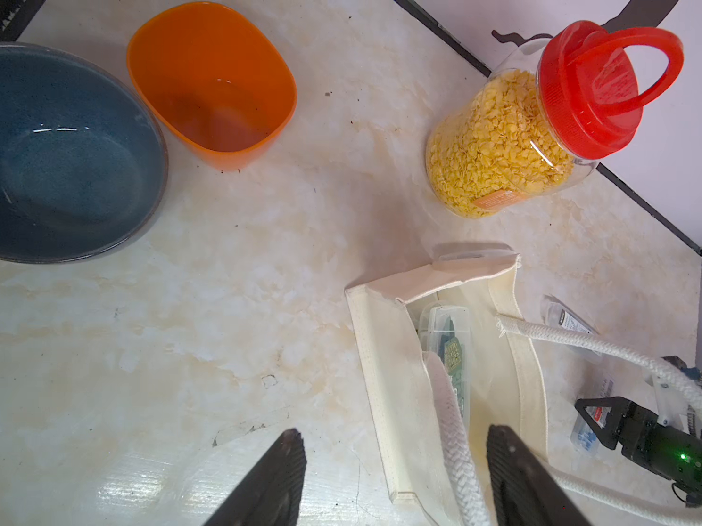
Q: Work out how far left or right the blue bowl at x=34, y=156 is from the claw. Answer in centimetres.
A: 28.6 to the left
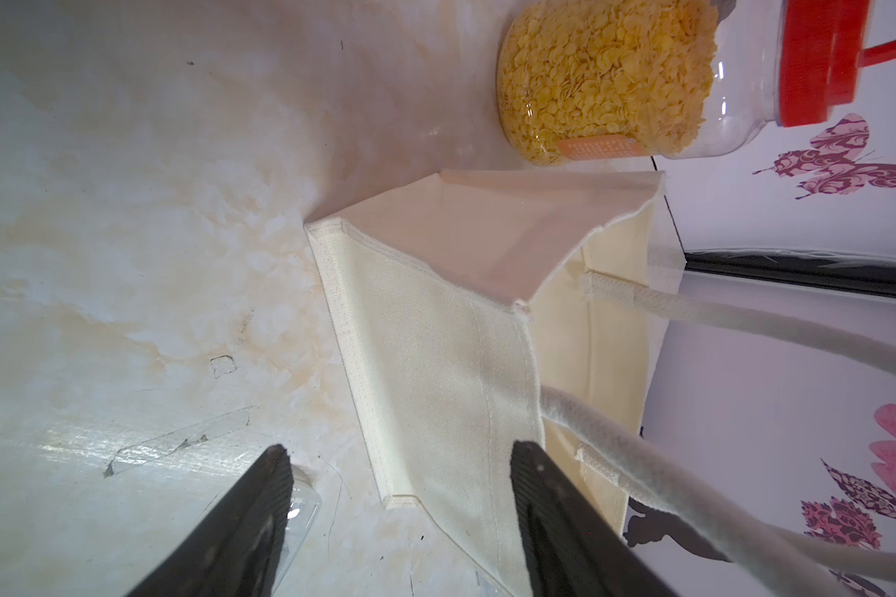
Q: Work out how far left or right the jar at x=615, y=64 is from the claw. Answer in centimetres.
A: 14.9 to the right
